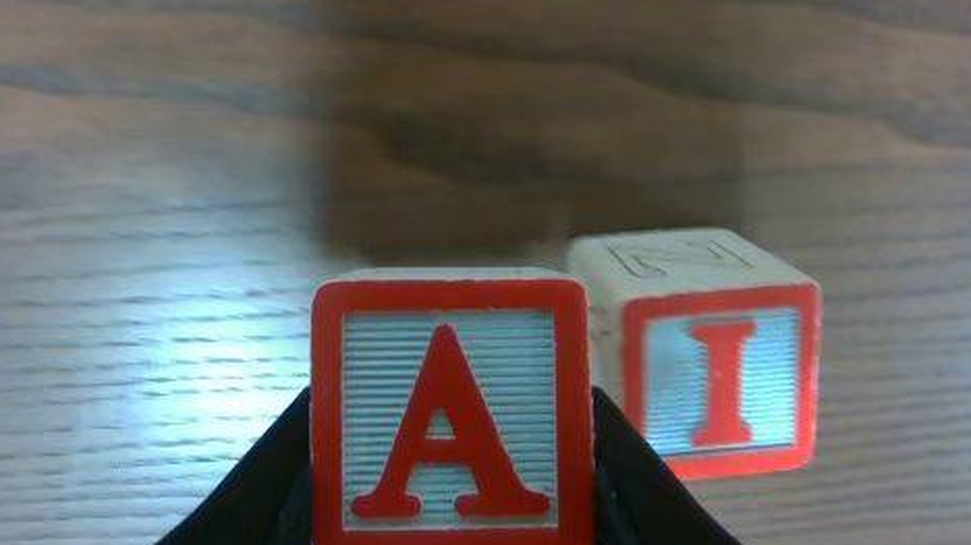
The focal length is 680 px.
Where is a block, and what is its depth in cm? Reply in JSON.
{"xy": [453, 444], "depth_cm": 7.3}
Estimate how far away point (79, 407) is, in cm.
12.3
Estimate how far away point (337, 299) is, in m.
0.075
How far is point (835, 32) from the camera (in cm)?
11.9
